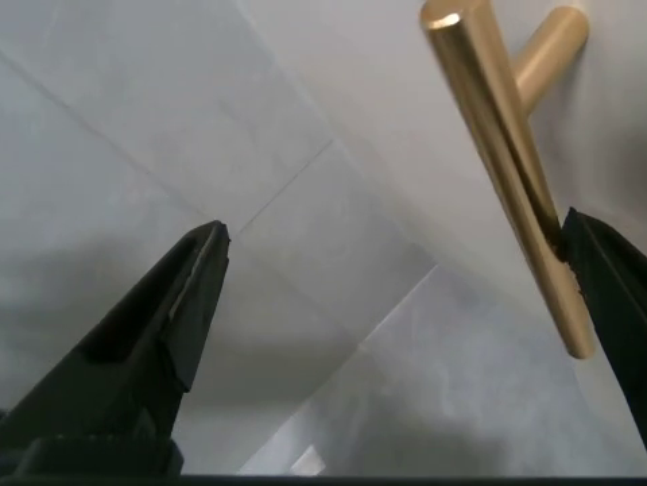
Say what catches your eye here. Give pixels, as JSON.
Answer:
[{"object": "handle", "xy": [506, 161]}]

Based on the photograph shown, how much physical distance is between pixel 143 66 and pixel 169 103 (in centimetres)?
4.6

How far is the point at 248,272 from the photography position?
27.35 inches

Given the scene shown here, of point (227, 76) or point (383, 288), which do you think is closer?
point (227, 76)

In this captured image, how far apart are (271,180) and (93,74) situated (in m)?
0.240

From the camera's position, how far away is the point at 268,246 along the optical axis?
68.5 cm

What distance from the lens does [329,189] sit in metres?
0.673

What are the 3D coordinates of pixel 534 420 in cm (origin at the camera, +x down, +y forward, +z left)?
(27.5, 65.1, -32.6)

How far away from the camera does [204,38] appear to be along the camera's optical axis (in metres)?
0.507

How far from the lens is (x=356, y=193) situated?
0.697 m

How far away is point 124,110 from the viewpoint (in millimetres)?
516

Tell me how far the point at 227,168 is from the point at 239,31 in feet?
0.552

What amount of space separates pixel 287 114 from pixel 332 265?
274 millimetres

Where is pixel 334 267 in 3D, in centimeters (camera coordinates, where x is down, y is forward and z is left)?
(4.3, 76.1, -2.1)

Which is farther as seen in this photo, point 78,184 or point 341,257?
point 341,257

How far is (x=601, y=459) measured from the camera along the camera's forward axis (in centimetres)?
57.3

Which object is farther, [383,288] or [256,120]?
[383,288]

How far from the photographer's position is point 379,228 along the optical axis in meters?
0.751
